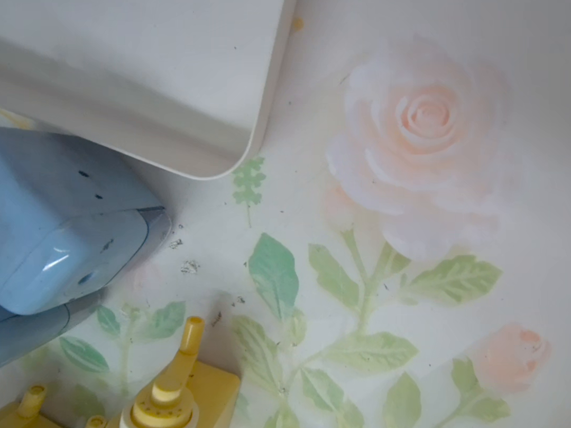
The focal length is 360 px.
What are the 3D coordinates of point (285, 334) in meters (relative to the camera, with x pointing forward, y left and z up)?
(0.234, -0.001, -0.075)

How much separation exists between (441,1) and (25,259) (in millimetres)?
233

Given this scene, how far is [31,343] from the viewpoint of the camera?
21.4 cm

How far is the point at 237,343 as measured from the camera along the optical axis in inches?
9.58

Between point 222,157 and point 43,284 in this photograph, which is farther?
point 222,157

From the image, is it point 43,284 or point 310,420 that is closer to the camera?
point 43,284

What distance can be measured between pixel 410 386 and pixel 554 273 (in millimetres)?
114

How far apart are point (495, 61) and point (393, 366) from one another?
183 mm

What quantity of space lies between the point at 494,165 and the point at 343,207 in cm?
9.2

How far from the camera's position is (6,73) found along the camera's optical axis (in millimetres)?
252

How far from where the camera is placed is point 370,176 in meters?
0.209

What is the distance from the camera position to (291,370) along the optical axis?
237 millimetres

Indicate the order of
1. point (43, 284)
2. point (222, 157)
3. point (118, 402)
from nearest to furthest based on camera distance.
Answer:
1. point (43, 284)
2. point (222, 157)
3. point (118, 402)

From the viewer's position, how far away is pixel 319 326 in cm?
22.8

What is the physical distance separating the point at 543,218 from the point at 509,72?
0.267 feet

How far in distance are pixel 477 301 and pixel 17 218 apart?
0.787 ft

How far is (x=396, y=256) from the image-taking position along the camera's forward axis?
211 millimetres

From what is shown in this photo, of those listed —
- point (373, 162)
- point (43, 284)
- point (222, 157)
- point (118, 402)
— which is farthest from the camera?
point (118, 402)

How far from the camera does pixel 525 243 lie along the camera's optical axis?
0.192 meters

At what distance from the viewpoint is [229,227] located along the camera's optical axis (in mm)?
234

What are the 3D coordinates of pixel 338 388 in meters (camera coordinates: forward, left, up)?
(0.231, -0.037, -0.111)

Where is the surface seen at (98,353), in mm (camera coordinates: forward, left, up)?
(269, 126, -92)

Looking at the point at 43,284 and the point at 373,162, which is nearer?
the point at 43,284
